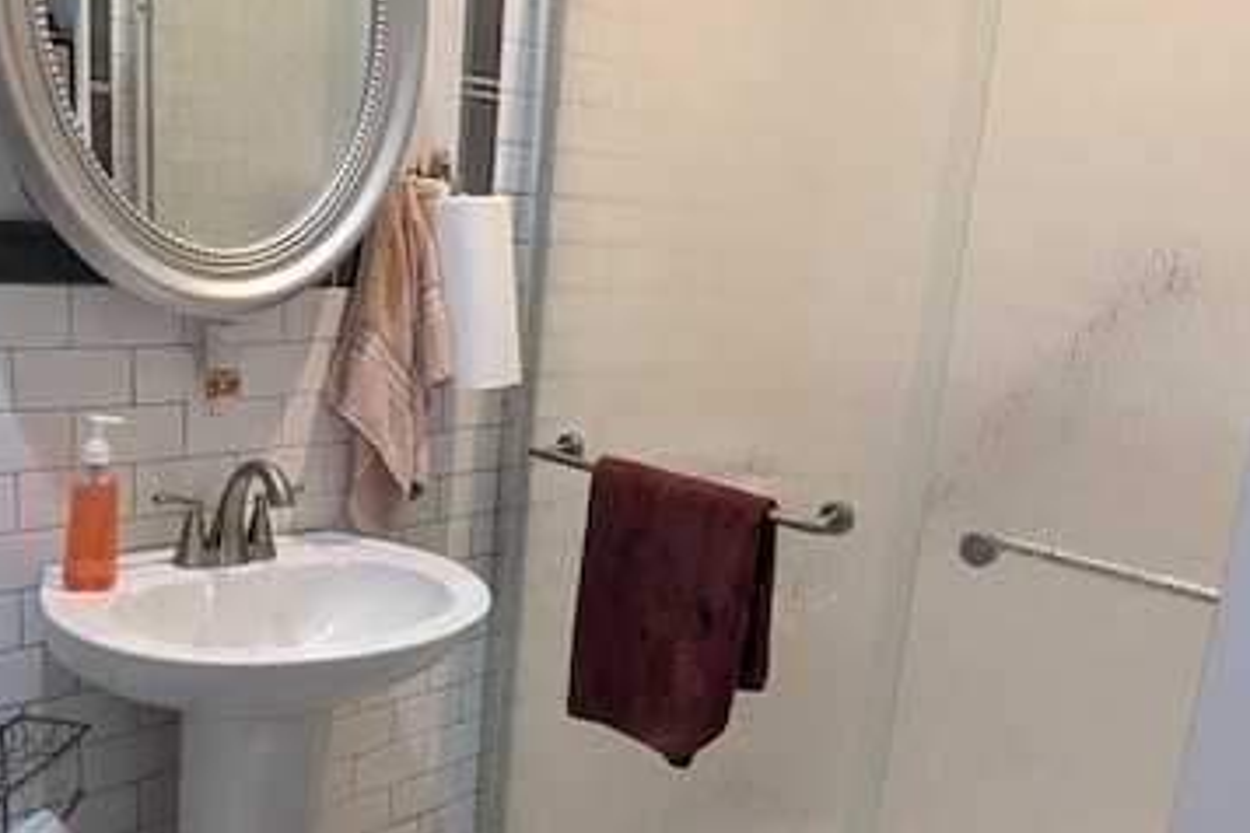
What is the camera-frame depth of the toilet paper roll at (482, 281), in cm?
182.6
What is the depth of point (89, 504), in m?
1.499
